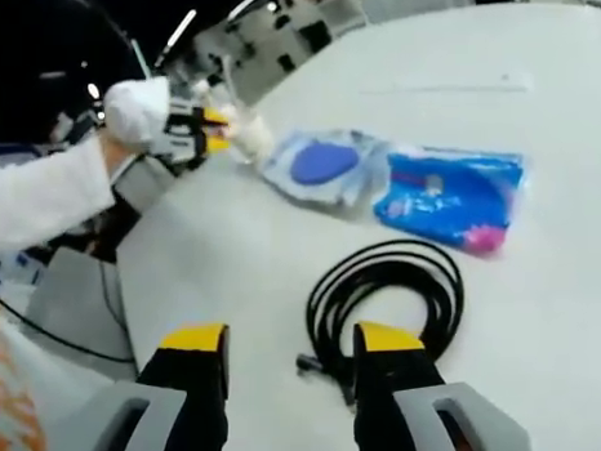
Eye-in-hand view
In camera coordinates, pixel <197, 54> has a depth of 148.0 inches.
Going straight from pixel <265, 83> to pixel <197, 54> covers 51.6 inches.
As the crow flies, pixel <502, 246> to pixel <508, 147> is 4.6 inches.
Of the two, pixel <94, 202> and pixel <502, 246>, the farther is pixel <94, 202>.
